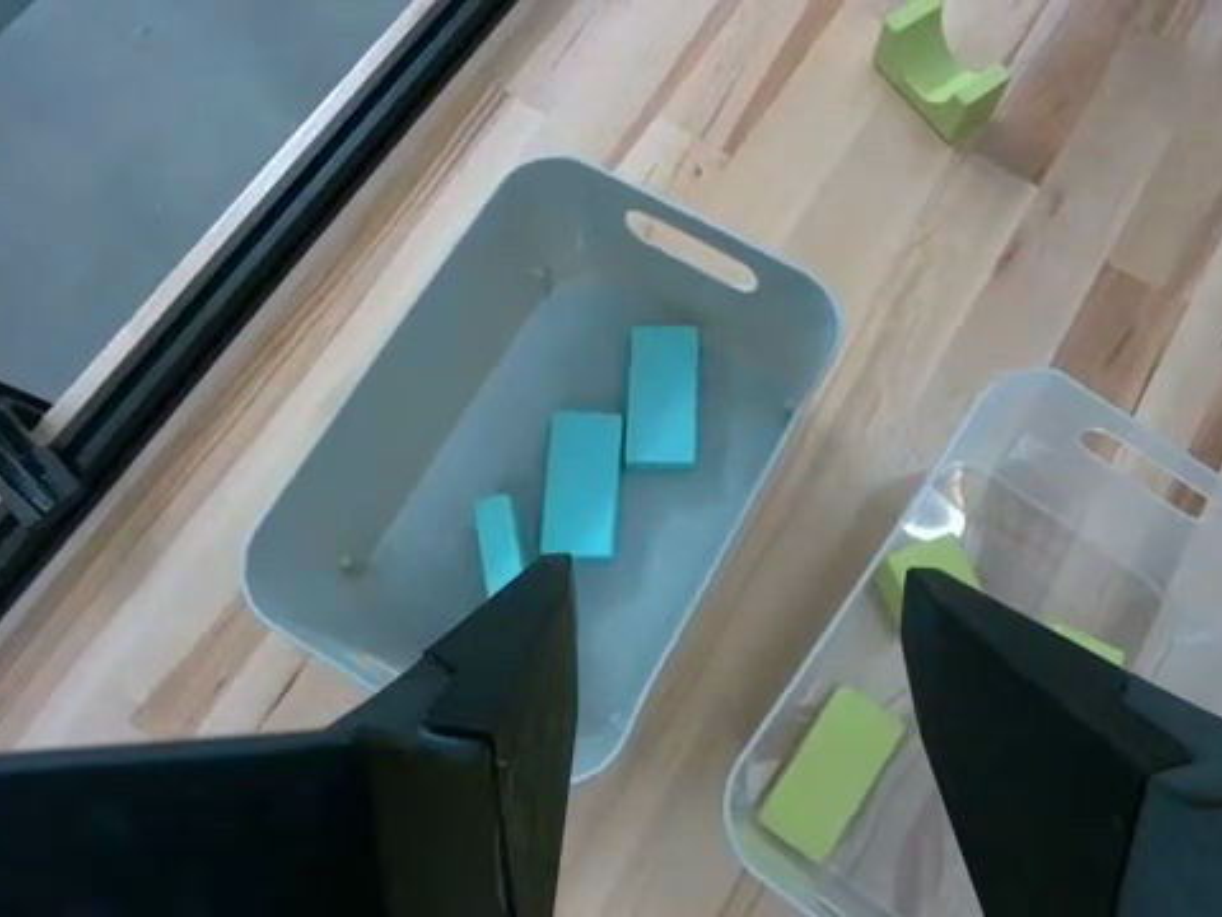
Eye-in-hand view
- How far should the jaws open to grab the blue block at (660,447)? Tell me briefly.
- roughly 2.8 centimetres
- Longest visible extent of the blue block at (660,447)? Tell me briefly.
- close to 6.1 centimetres
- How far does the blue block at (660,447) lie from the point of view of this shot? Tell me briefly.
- Around 34.4 centimetres.
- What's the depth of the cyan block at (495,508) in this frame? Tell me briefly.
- 31.9 centimetres or so.
